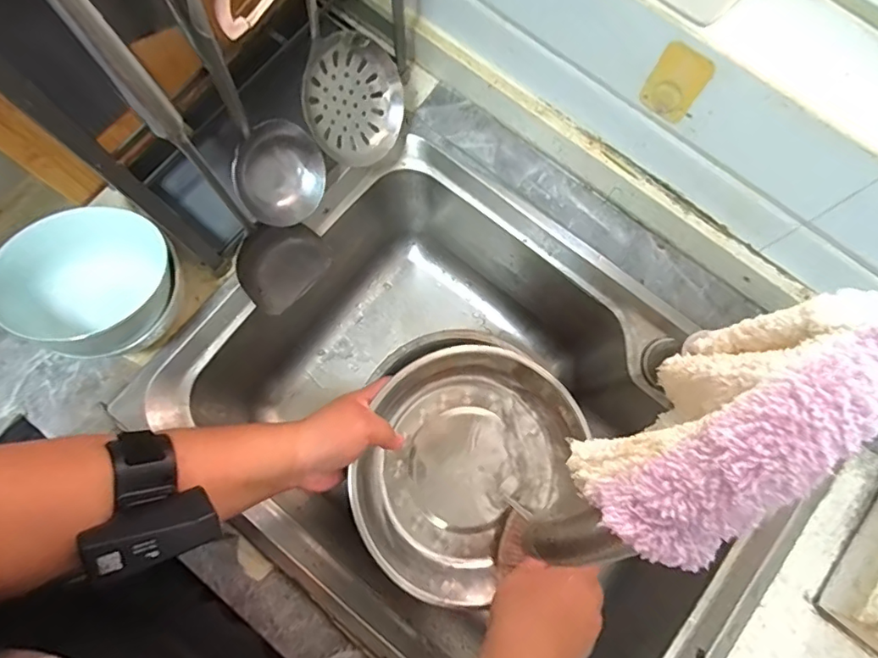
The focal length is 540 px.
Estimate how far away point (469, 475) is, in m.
0.439
